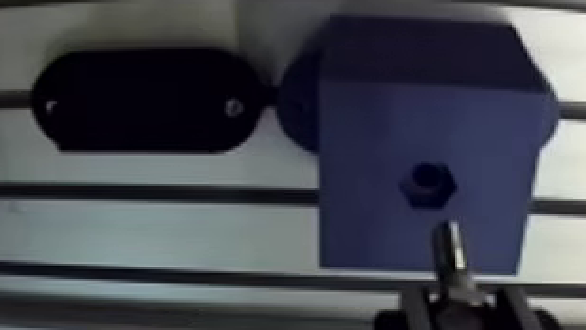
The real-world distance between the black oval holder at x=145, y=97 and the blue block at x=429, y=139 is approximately 12.7 centimeters.
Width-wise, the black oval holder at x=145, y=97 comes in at 4.5 centimeters.
